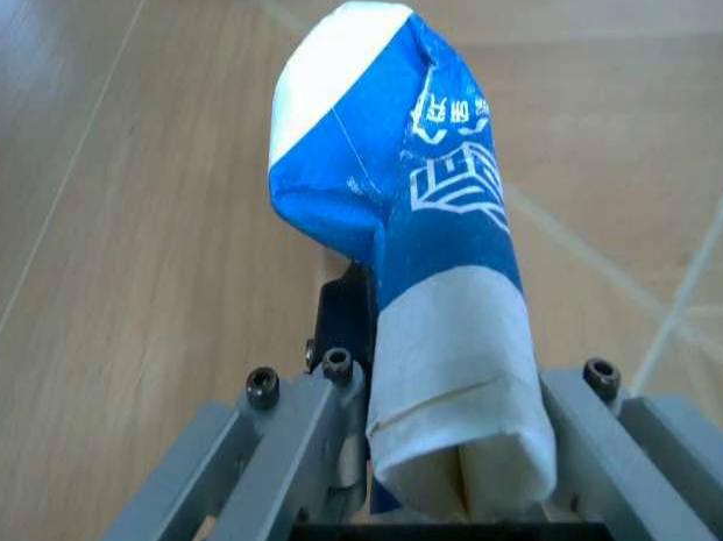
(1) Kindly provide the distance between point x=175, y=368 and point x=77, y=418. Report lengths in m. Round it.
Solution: 0.04 meters
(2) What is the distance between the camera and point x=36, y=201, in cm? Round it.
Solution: 19 centimeters
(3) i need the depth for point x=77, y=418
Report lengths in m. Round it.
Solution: 0.15 meters
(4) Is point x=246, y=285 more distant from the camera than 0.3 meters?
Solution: no
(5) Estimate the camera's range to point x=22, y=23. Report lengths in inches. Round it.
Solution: 10 inches
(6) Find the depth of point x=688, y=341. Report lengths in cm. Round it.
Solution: 14 centimeters
